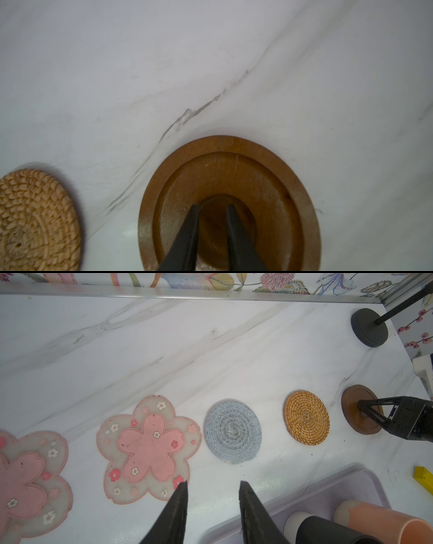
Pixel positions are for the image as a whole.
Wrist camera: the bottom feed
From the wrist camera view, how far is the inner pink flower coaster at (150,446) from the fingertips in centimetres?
~17.4 centimetres.
